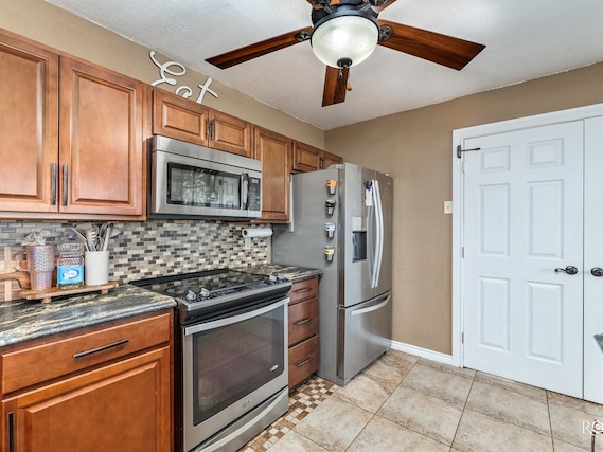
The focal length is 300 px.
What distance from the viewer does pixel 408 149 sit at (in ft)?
9.90

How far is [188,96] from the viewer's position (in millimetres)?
2216

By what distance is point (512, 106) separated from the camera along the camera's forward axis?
2483 millimetres

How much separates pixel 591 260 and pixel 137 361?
9.79ft

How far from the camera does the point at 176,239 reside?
2182 millimetres

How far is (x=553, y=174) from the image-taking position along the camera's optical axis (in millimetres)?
2306

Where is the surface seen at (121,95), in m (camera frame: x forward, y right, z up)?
(1.60, -0.97, 0.70)

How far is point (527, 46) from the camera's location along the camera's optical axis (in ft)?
6.42

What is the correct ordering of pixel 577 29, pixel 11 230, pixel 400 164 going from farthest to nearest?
pixel 400 164, pixel 577 29, pixel 11 230

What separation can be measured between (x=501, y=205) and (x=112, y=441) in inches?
118

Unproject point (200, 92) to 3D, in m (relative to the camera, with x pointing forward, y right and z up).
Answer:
(2.32, -0.78, 1.04)

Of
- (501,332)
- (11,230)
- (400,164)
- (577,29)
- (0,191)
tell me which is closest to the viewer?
(0,191)

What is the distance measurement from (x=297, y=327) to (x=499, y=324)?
5.69 feet

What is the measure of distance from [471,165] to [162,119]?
2.49 m

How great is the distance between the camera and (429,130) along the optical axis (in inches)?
114

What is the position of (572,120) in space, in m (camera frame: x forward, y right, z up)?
(2.23, 2.02, 0.79)

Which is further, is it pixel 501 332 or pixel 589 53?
pixel 501 332

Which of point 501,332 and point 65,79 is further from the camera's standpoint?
point 501,332

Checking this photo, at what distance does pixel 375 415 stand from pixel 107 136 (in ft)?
7.80

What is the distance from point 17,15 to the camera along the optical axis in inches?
59.0

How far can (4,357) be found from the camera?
1033mm

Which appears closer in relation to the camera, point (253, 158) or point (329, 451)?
point (329, 451)

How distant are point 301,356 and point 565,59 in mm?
2886
